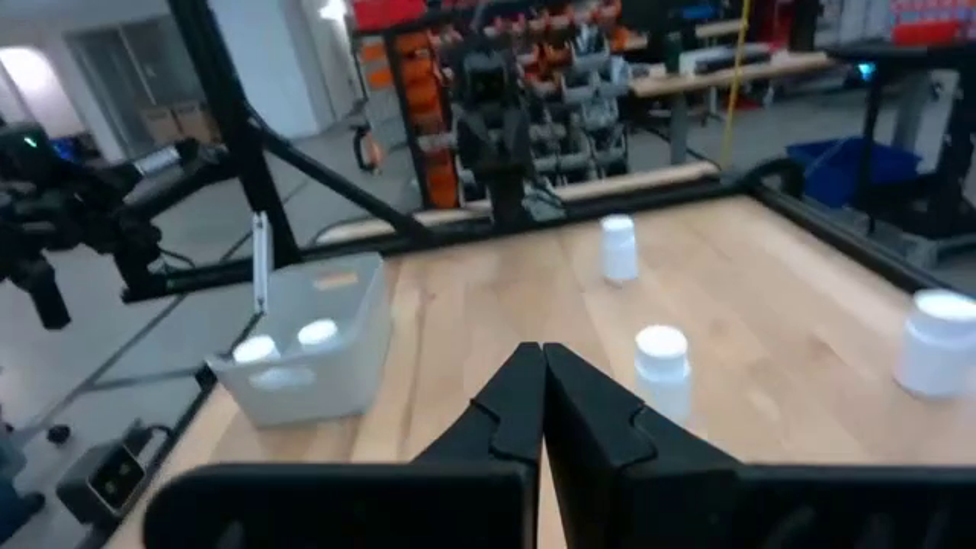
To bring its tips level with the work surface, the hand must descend 24cm.
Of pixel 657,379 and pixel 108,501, pixel 657,379 is higher.
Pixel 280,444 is 0cm above the work surface.
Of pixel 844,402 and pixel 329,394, pixel 329,394 is higher.
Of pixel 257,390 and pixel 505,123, pixel 257,390 is lower.
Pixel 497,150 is 17cm above the work surface.
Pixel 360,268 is 7cm above the work surface.
